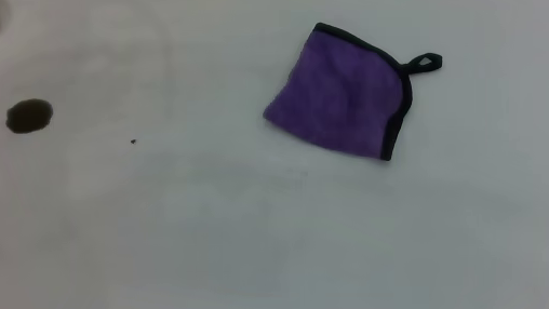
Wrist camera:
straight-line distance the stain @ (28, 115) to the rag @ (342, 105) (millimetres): 280
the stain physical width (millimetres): 40
